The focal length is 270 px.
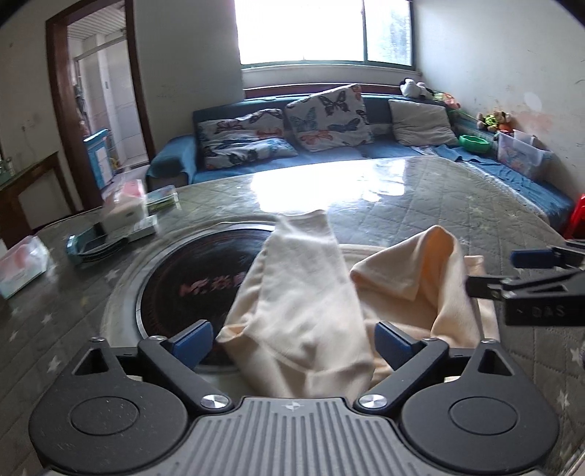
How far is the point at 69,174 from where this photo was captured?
1741 mm

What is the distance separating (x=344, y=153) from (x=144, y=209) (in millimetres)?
1567

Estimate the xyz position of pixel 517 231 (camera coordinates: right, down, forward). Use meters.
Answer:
(0.403, -0.047, 0.365)

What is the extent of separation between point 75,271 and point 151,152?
1.952m

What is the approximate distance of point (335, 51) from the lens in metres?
2.305

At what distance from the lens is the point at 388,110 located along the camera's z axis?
1.961m

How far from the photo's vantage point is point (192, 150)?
5.096 feet

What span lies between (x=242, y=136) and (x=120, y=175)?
2.457m

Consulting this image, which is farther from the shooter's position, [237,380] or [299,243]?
[299,243]

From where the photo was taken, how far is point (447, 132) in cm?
189.6

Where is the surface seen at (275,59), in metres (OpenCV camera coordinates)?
(-0.193, -2.050, 2.268)

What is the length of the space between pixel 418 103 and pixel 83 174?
3.050 meters

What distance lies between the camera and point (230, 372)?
227 millimetres

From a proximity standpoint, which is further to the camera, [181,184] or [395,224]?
[181,184]

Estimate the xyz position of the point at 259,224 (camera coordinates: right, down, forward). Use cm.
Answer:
(-5.4, -5.2, 42.2)

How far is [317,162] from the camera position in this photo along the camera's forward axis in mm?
1612

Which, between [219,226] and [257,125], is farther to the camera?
[257,125]

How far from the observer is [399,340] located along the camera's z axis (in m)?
0.115

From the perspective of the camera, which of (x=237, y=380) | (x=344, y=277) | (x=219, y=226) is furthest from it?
(x=219, y=226)

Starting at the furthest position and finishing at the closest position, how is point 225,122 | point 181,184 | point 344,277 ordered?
1. point 225,122
2. point 181,184
3. point 344,277

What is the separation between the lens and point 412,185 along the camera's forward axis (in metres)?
0.509

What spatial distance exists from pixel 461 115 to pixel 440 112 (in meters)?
0.310

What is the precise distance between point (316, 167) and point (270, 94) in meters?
1.920
